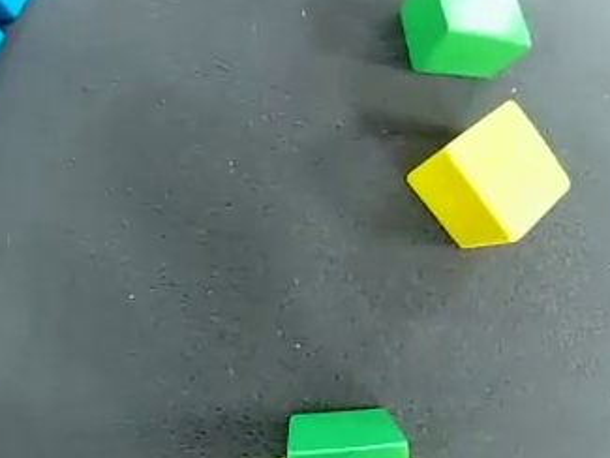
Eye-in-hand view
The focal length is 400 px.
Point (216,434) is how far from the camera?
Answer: I'd estimate 10.5 centimetres.
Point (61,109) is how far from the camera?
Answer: I'd estimate 11.4 centimetres.
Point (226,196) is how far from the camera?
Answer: I'd estimate 11.5 centimetres.
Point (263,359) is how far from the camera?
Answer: I'd estimate 10.9 centimetres.
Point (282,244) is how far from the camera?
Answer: I'd estimate 11.4 centimetres.
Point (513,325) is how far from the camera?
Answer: I'd estimate 11.7 centimetres.
